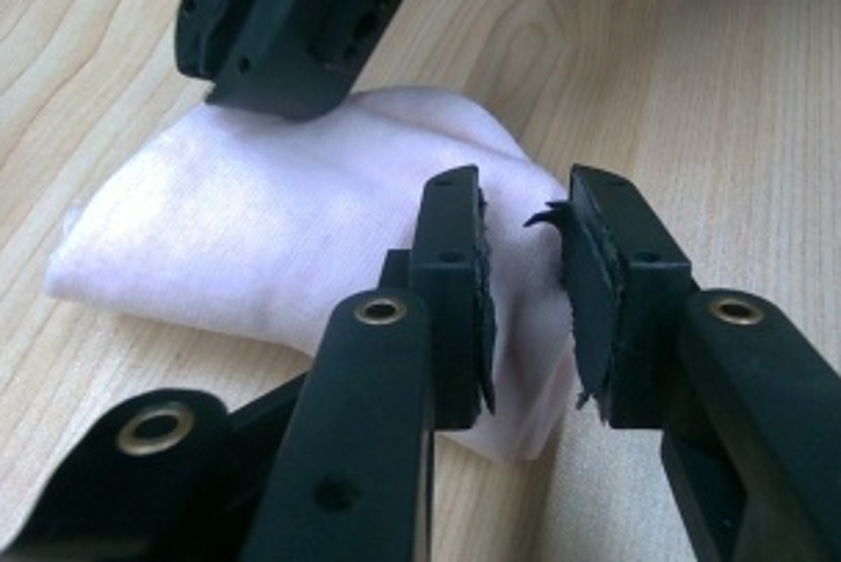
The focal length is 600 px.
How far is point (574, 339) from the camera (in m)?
0.094
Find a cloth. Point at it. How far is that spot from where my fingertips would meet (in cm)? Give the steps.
Where the fingertips would meet: pixel (535, 240), depth: about 11.2 cm
Cloth: pixel (239, 214), depth: about 10.2 cm
Forward = object depth - fingertip depth = 10.2 - 11.2 = -1.0 cm
Right of the fingertips: about -5.1 cm
Down from the fingertips: about -0.5 cm
Distance = sqrt(forward^2 + right^2 + down^2) = sqrt((-1.0)^2 + (-5.1)^2 + (-0.5)^2) = 5.2 cm
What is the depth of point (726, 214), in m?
0.135
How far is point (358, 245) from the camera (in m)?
0.098
